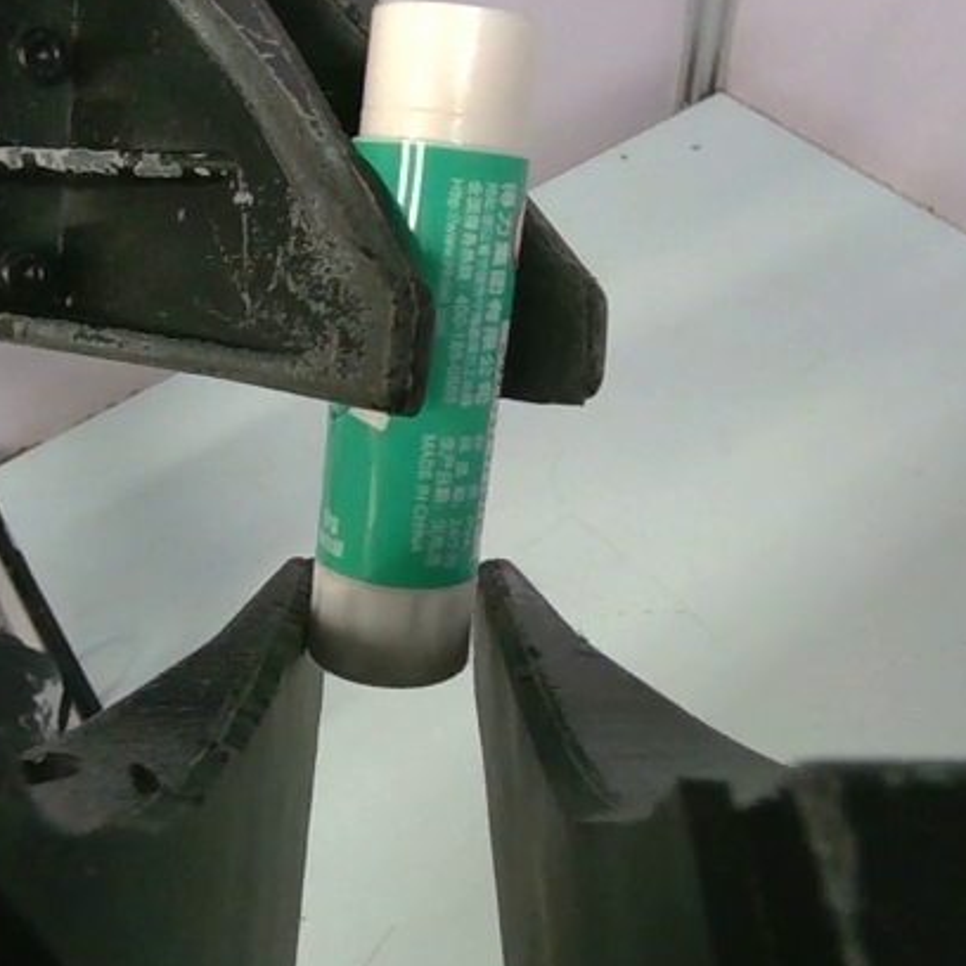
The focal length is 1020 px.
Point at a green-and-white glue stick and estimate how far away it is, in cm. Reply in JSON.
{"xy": [443, 136], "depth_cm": 10.0}
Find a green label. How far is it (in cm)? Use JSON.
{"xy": [408, 462], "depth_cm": 10.7}
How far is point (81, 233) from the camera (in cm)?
13.0
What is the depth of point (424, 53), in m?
0.099
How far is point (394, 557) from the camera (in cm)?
11.0
